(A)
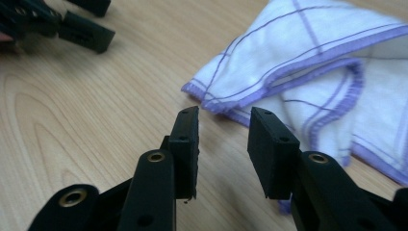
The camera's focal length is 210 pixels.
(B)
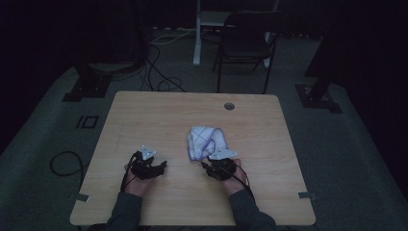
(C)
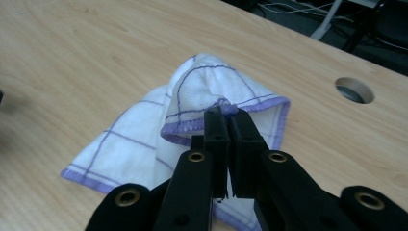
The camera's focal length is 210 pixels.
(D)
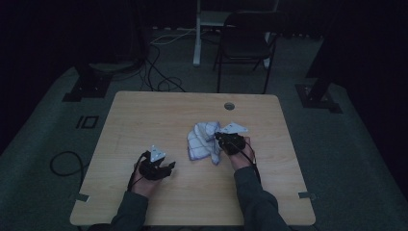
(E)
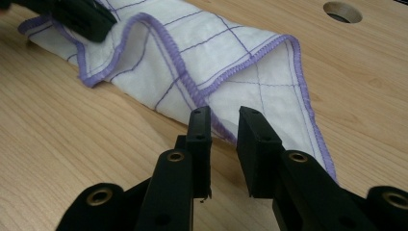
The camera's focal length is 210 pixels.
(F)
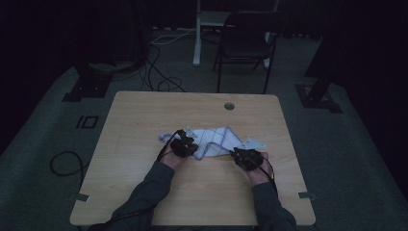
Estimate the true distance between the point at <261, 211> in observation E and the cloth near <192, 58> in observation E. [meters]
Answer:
approx 0.123m
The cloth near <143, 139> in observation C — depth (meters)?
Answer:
The camera is 0.186m from the cloth near <143, 139> in observation C.
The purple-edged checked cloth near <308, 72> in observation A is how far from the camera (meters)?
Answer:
About 0.140m.
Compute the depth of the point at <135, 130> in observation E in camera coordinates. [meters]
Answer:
Depth: 0.157m.
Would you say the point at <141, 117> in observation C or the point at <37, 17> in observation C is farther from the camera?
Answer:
The point at <37, 17> in observation C is the more distant one.
